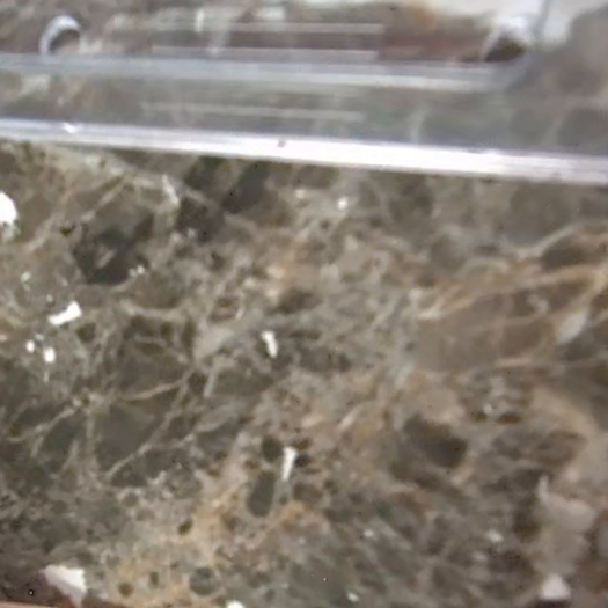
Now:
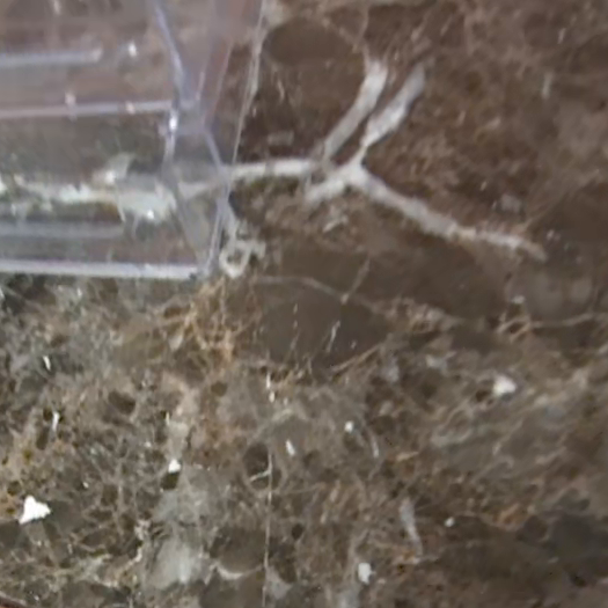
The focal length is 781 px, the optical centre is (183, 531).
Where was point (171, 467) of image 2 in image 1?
[550, 590]
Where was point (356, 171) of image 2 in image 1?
out of view
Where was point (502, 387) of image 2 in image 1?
out of view
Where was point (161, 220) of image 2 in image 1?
[546, 45]
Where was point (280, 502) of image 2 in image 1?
out of view
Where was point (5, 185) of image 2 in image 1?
out of view
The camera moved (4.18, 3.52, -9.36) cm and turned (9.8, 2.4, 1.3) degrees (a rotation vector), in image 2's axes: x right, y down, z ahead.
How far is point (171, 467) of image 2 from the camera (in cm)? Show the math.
Match in image 1: (550, 590)
Lens distortion: small
Corrected for the turn = (550, 590) rotated by (-9.8, -2.4, -1.3) degrees = (523, 717)
Parallax in x = 523 - 171 = 352 px
Pixels from centre = 523 - 183 = 340 px
Depth = (focal length * move right - pixels from centre * move ahead) / parallax = (781 * 4.18 - 340 * (-9.36)) / 352 = (3264.58 - (-3182.4)) / 352 = 6446.98 / 352 = 18.3 cm
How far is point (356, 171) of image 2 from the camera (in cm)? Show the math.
Match in image 1: out of view, so can't triangulate
Estimated depth ≈ 17.6 cm
